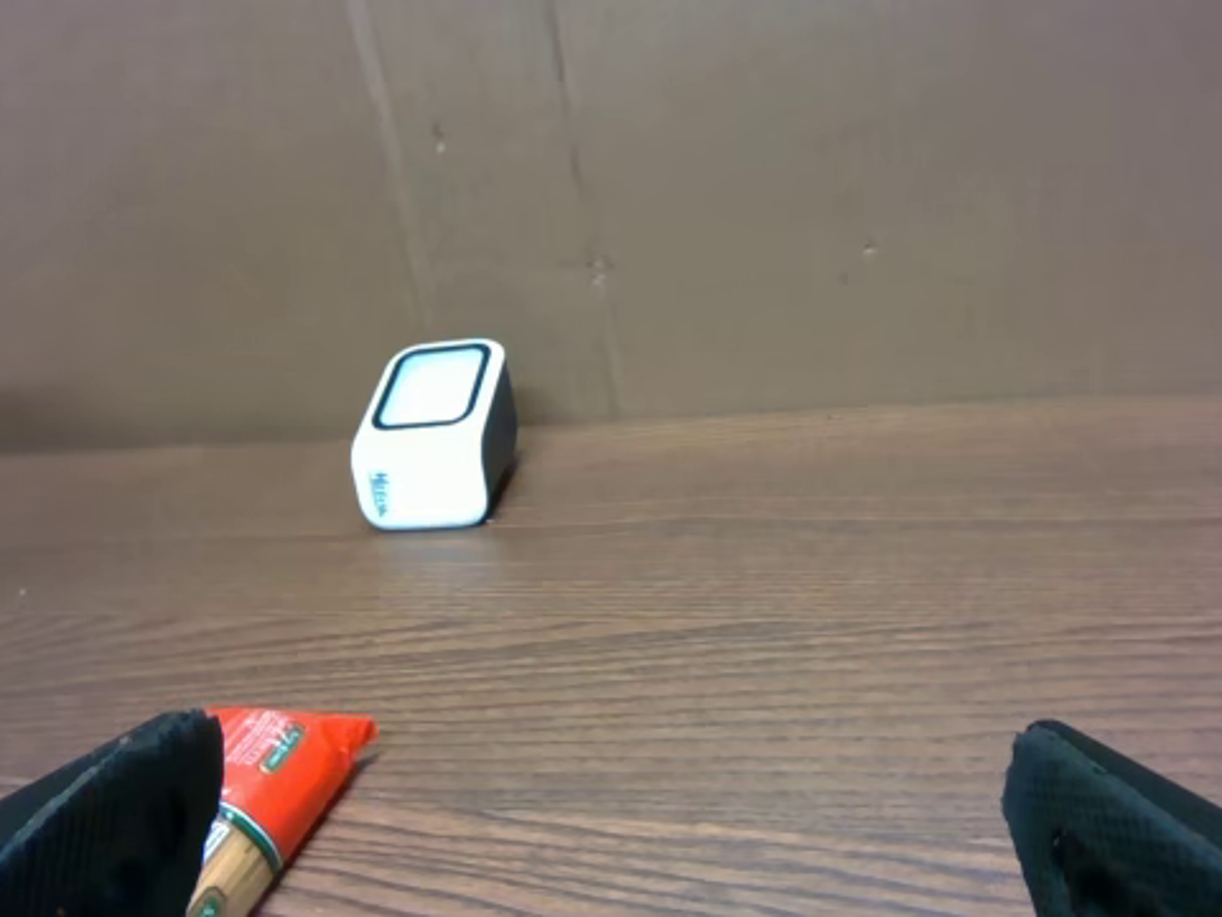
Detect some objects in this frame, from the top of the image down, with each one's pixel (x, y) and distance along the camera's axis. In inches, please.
1. white cube device: [436, 439], 20.4 in
2. orange snack packet: [281, 767], 12.6 in

